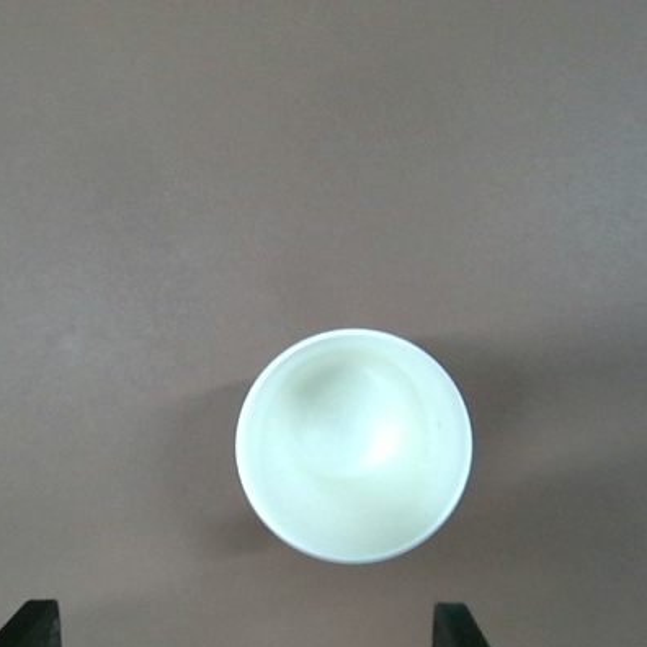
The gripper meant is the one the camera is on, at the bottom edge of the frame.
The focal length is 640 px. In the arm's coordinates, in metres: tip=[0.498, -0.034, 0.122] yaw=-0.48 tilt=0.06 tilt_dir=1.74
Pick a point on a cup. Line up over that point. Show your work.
Cup: at (355, 440)
Where the gripper would land: (275, 522)
Gap right in the picture ~ 0.036 m
Gap up in the picture ~ 0.039 m
Picture right, in the arm's axes = (cos(yaw), sin(yaw)) = (cos(-0.48), sin(-0.48)) = (0.887, -0.462)
Picture up, in the arm's axes = (-sin(yaw), cos(yaw)) = (0.462, 0.887)
Move = gap right * picture right + gap up * picture up = 0.036 * (0.887, -0.462) + 0.039 * (0.462, 0.887) = (0.050, 0.018) m
Goal = tip + move = (0.498, -0.034) + (0.050, 0.018) = (0.548, -0.016) m
Length of the move = sqrt(0.050**2 + 0.018**2) = 0.053 m
Lined up before the move (within 0.02 m)? 0.053 >= 0.02, so no
